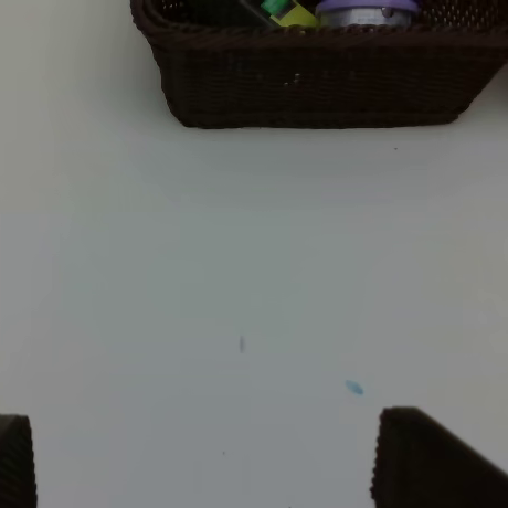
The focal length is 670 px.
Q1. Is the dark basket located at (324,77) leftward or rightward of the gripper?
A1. right

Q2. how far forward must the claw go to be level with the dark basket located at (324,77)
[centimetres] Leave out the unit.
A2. 40.6

